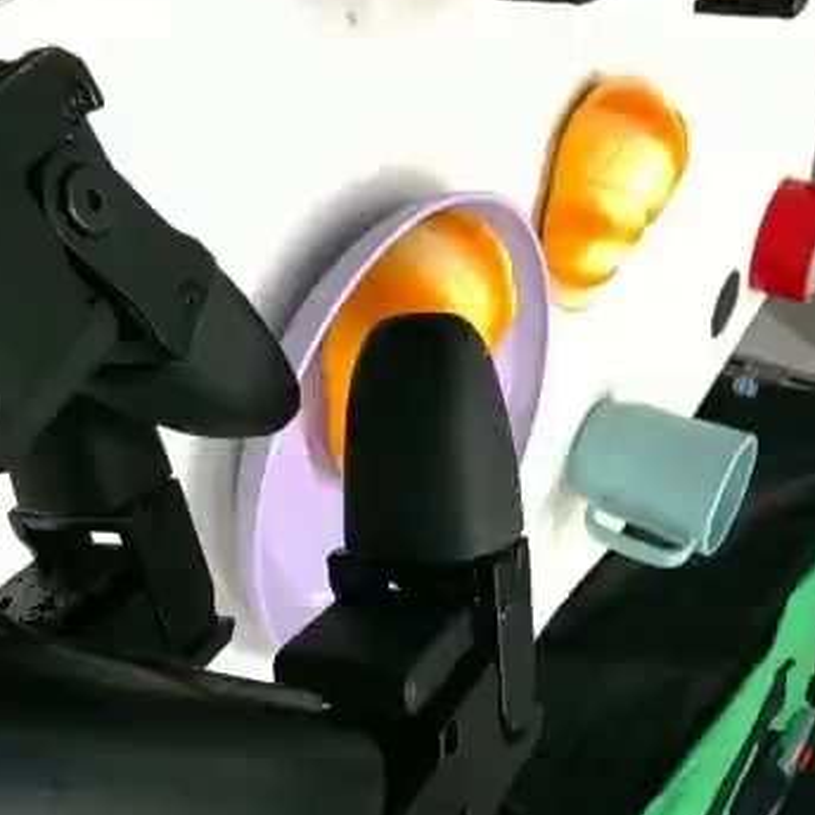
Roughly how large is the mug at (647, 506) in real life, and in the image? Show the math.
Actual size ≈ 9.3 cm
Edge pixels: (633, 558), (674, 415)
Size in the image = √((674 - 633)² + (558 - 415)²) = 149 px
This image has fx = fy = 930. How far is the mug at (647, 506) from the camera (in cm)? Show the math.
Distance = focal length · actual size / size in the image = 930 · 9.3 / 149 = 58.0 cm
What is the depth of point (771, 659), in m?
1.062
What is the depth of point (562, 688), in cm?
101.6
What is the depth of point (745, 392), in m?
1.186
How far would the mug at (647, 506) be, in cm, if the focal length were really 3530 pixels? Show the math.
Distance = focal length · actual size / size in the image = 3530 · 9.3 / 149 = 220.3 cm
